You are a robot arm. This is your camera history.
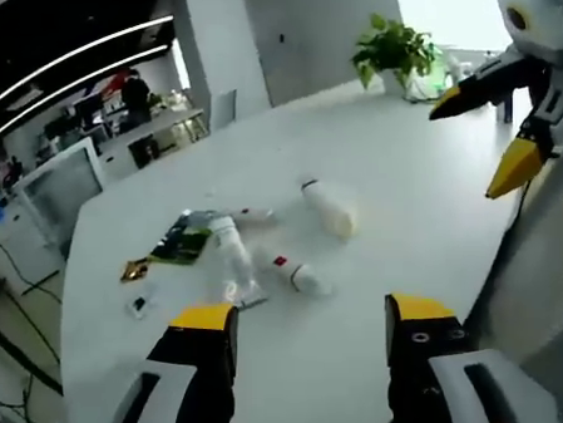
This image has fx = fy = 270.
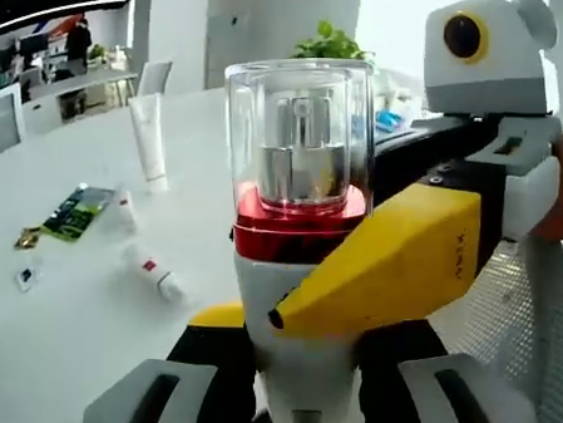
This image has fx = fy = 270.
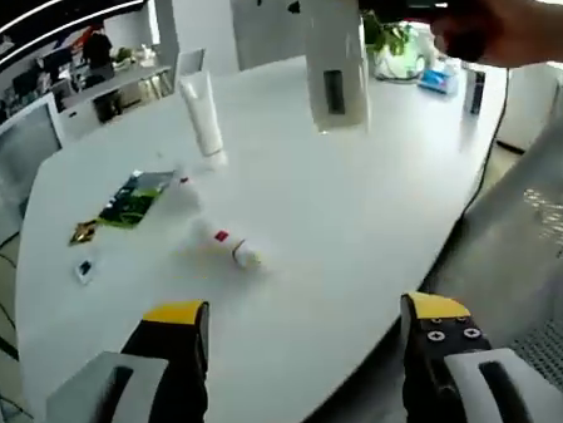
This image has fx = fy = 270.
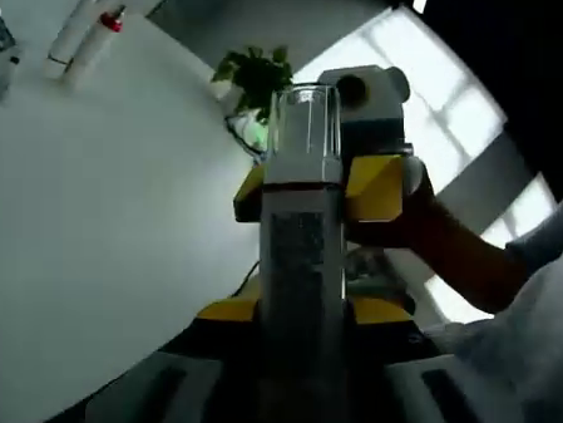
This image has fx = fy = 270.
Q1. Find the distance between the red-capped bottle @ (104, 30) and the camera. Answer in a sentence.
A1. That's 25.2 centimeters.

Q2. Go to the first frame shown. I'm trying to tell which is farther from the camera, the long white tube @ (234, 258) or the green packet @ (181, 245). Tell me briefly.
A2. Farther: the green packet

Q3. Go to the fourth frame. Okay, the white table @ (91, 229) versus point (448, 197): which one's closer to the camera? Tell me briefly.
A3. the white table @ (91, 229)

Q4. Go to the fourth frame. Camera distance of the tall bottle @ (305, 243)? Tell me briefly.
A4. Maybe 8.2 centimeters.

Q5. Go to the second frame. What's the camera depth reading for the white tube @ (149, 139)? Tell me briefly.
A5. Approximately 41.4 centimeters.

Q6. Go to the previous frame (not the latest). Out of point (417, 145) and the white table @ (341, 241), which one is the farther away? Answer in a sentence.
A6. The farther one is point (417, 145).

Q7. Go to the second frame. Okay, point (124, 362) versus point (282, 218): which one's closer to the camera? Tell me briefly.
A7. Closer: point (282, 218)

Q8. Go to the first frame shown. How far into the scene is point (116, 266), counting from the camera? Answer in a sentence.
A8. Its depth is about 46.7 centimeters.

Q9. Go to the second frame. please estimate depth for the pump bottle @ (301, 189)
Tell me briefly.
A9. Roughly 6.0 centimeters.

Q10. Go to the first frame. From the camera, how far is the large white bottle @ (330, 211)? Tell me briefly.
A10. Approximately 38.6 centimeters.

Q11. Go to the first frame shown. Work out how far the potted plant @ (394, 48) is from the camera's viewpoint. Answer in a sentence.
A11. I'd estimate 84.6 centimeters.

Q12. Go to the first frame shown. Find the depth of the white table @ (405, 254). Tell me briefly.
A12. Depth: 31.6 centimeters.

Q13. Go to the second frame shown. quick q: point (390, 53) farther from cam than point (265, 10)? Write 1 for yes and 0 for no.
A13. 0

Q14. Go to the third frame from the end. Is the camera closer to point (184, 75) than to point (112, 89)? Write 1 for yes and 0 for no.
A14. 1

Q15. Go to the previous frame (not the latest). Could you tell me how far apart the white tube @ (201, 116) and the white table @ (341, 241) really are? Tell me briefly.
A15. Approximately 30.9 centimeters.

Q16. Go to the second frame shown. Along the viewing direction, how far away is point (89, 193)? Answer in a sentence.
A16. It's 44.8 centimeters away.

